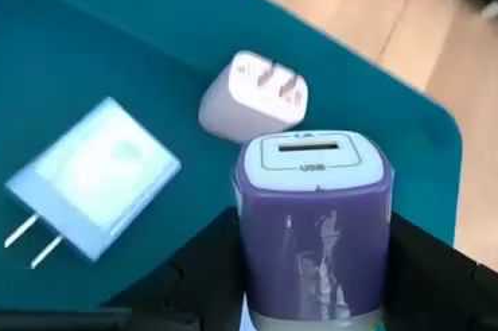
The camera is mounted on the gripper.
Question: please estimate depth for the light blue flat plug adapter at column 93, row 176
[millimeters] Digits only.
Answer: 179

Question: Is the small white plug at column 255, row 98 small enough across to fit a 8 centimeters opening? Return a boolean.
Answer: True

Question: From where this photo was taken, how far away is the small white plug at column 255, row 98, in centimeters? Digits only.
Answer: 20.5

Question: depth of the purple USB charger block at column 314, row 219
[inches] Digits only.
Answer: 3.1

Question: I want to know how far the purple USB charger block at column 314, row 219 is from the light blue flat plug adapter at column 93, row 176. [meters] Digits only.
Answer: 0.129

